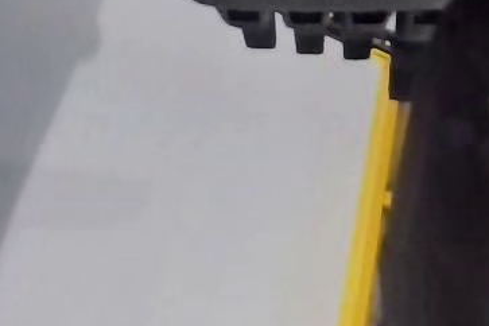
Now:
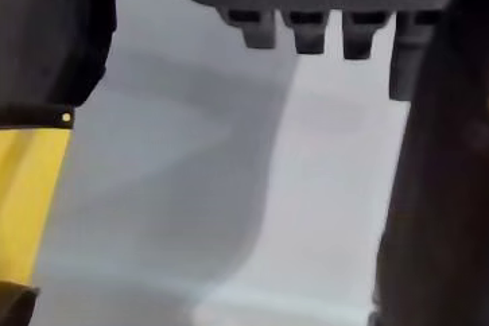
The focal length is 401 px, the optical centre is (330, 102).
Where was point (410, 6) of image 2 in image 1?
on the gripper
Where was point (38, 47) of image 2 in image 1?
out of view
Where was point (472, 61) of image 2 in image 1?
on the gripper
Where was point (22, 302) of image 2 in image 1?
out of view
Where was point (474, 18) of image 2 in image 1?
on the gripper
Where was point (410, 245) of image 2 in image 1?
on the gripper
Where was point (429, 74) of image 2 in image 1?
on the gripper
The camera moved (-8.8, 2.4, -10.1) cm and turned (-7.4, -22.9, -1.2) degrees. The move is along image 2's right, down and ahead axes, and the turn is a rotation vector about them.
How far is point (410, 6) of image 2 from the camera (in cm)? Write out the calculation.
In image 1: it moves with the camera, so can't triangulate
Depth: about 6.8 cm
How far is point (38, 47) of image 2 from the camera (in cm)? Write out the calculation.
In image 1: out of view, so can't triangulate
Depth: about 14.6 cm
